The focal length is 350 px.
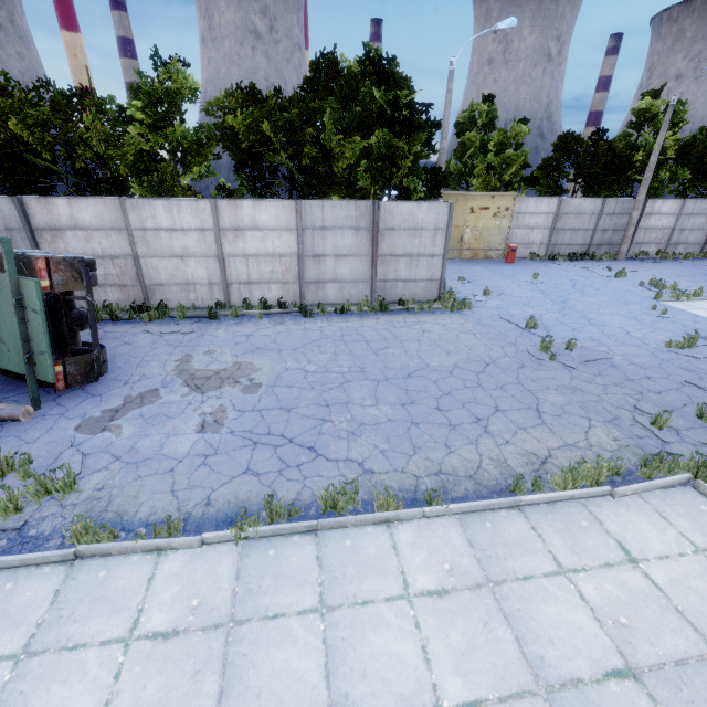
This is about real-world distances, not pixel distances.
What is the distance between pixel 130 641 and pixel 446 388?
682cm

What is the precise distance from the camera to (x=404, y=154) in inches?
545

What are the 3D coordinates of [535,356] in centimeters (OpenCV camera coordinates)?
(506, 8, 984)

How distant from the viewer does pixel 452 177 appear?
34094mm

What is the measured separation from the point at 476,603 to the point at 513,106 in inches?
3946

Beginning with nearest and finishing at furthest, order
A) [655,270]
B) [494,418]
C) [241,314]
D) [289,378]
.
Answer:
1. [494,418]
2. [289,378]
3. [241,314]
4. [655,270]

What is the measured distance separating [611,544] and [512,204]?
21.5 meters

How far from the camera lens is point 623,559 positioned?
456 cm

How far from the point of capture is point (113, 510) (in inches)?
200

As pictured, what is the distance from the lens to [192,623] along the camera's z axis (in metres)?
3.81

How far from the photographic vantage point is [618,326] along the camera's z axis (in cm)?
1226

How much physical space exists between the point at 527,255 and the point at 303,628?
24.8 metres

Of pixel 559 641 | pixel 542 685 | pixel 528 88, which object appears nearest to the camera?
pixel 542 685

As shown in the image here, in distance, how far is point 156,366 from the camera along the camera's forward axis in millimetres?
9023

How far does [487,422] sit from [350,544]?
3.86 meters

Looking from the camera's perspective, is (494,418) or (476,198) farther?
(476,198)

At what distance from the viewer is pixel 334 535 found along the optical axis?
480cm

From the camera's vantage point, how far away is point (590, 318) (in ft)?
42.4

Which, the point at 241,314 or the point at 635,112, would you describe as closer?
the point at 241,314

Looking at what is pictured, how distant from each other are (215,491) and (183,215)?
970 centimetres

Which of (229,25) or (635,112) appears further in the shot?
(229,25)

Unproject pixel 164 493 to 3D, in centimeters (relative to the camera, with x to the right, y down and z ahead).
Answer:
(-289, 213, 539)

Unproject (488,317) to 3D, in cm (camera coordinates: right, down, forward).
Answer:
(491, -130, 1282)
